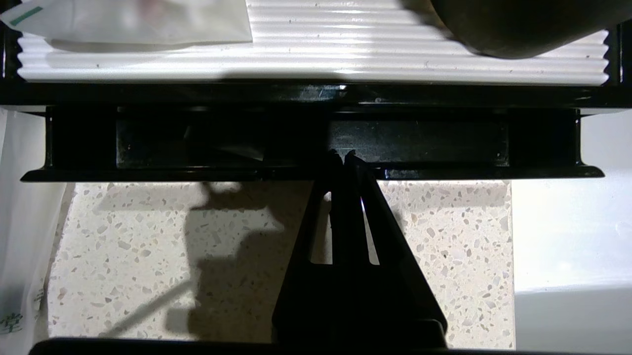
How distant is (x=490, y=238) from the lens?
17.6 cm

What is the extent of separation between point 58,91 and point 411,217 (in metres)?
0.16

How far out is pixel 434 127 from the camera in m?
0.15

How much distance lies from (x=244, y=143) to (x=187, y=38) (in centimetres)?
5.5

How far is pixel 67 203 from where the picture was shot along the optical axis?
167 millimetres

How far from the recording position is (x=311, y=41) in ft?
0.35

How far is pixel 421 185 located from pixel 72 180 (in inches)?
6.25

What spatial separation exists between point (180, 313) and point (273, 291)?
2.02 inches

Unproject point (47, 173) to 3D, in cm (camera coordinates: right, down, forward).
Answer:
(-9.8, -0.2, 11.6)

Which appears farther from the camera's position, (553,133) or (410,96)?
(553,133)

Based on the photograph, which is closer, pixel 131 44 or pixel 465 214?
pixel 131 44

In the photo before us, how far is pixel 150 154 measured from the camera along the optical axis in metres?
0.15

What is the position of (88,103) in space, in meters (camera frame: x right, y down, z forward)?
(-0.076, -0.026, 0.106)

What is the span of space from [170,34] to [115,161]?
75 mm

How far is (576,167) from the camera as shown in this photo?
122mm

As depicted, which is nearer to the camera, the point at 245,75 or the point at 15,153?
the point at 245,75

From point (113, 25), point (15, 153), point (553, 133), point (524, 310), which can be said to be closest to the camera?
point (113, 25)

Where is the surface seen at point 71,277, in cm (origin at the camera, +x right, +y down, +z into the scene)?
(-13.0, 5.2, 16.9)

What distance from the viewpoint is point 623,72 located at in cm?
11.0

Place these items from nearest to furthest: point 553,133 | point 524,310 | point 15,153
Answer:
point 553,133
point 15,153
point 524,310

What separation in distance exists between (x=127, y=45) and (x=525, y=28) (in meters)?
0.12

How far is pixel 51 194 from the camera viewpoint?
160 millimetres

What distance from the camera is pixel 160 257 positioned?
6.73 inches
